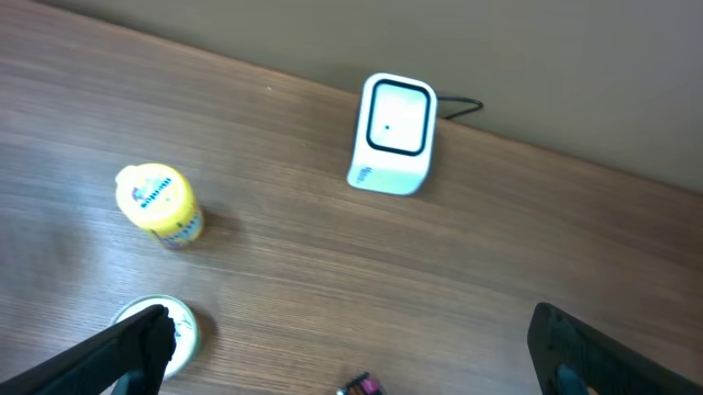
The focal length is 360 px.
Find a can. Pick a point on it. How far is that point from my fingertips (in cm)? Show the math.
Where the fingertips would meet: at (348, 324), depth ~ 9.5 cm
Can: at (155, 195), depth ~ 29.8 cm
Ahead = object depth - fingertip depth = 29.8 - 9.5 = 20.3 cm
Right of the fingertips ~ -16.5 cm
Down from the fingertips ~ -3.6 cm
Distance = sqrt(ahead**2 + right**2 + down**2) = sqrt(20.3**2 + (-16.5)**2 + (-3.6)**2) = 26.4 cm
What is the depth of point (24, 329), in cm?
32.5
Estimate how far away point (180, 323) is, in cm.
32.3
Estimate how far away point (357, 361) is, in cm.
37.5
